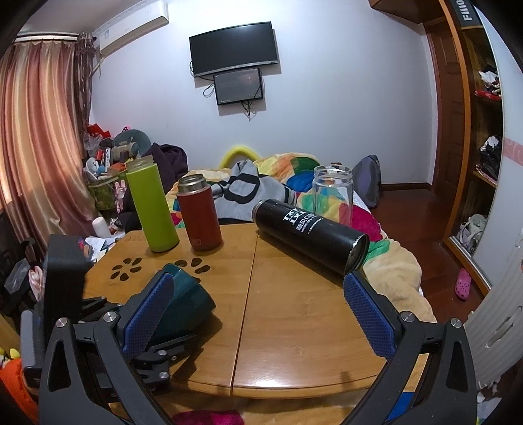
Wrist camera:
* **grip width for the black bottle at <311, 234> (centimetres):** 6
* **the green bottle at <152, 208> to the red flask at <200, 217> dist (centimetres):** 10
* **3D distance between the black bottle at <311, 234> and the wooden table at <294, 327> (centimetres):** 12
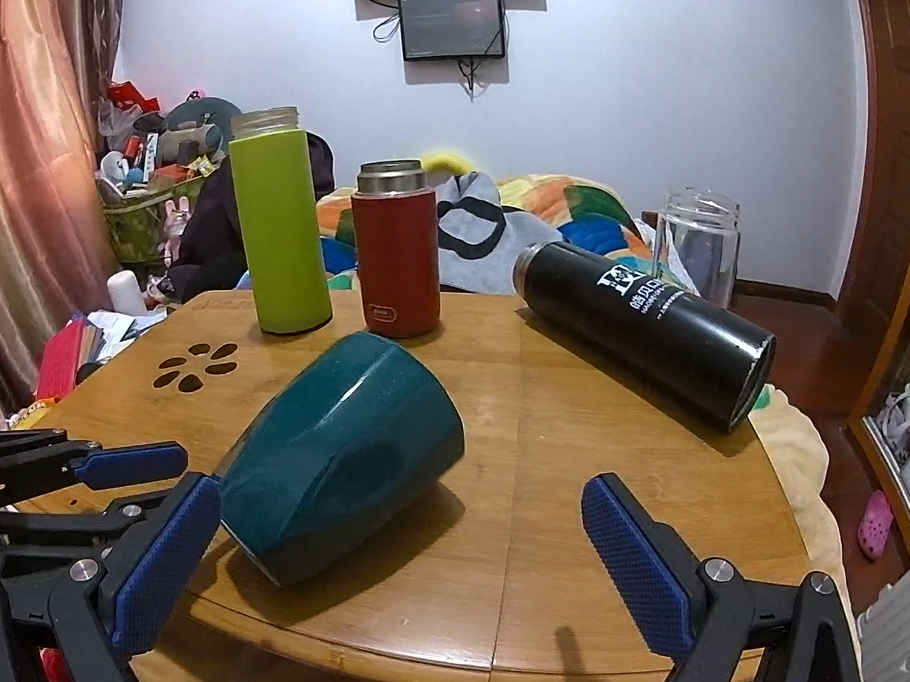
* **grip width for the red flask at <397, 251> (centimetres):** 6
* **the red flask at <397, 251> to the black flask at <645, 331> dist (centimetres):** 17
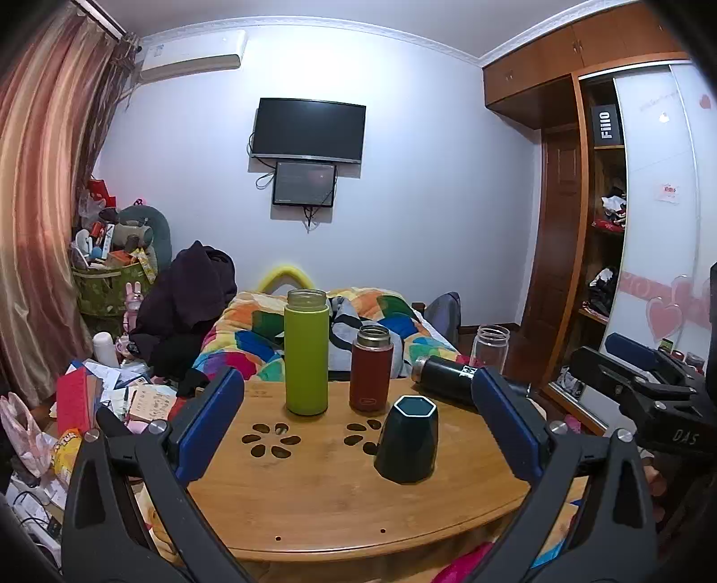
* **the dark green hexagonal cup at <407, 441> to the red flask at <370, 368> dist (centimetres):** 14
